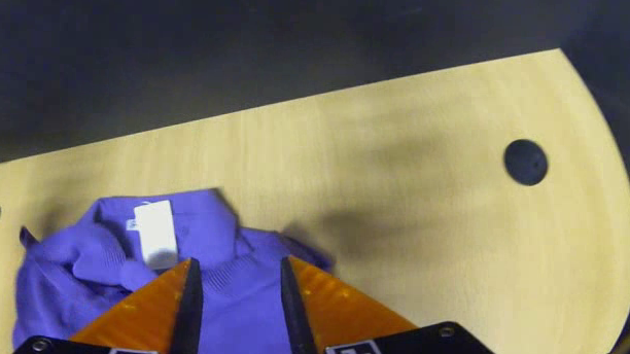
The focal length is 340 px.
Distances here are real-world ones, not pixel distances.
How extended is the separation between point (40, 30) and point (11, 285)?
46.2 centimetres

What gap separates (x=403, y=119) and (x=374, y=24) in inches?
5.30

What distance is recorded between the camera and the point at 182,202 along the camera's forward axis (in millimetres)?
342

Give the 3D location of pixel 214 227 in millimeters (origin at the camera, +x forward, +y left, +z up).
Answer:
(321, 98, -60)

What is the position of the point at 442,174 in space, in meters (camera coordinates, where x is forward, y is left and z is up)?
(0.316, -0.128, -0.001)

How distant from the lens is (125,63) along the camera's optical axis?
0.23 m

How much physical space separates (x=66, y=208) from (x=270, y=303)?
1.108 feet

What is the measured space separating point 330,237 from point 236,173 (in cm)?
13.3

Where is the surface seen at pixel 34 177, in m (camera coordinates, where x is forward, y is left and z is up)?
(0.422, 0.471, -0.020)

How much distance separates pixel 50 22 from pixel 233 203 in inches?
10.33

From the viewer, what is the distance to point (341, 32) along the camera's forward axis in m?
0.25

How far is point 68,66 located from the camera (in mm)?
209

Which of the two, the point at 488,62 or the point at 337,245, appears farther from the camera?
the point at 488,62

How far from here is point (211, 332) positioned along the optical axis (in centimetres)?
27.4

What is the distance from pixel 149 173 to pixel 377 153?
0.902 feet

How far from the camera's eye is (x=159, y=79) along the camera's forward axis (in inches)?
10.63

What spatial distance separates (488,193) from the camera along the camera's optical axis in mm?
298

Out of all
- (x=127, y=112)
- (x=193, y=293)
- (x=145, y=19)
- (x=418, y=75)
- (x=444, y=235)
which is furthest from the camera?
(x=418, y=75)

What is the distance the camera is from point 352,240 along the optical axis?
306 mm

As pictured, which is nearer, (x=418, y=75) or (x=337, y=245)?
(x=337, y=245)

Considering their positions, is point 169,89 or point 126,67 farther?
point 169,89

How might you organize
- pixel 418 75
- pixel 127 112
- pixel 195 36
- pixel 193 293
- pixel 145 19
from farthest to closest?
pixel 418 75 > pixel 127 112 > pixel 195 36 > pixel 145 19 > pixel 193 293

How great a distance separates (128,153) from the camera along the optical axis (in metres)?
0.40
